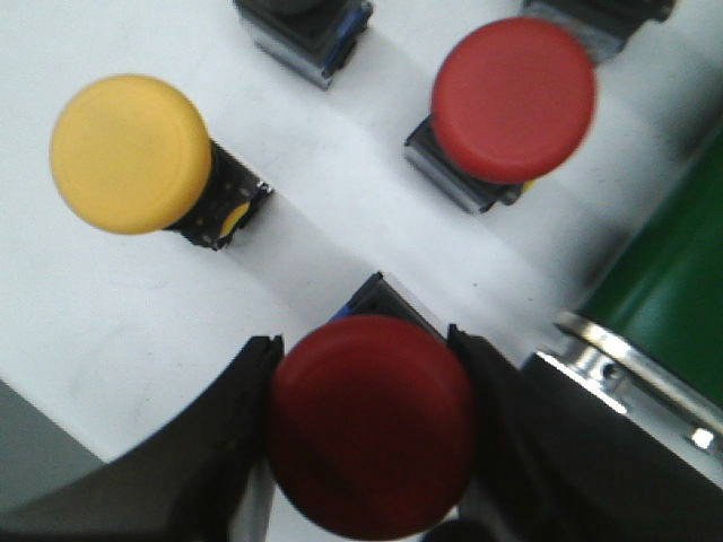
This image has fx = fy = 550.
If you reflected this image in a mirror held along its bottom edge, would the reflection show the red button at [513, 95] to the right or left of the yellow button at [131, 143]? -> Right.
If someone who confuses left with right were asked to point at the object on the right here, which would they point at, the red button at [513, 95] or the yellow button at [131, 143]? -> The yellow button.
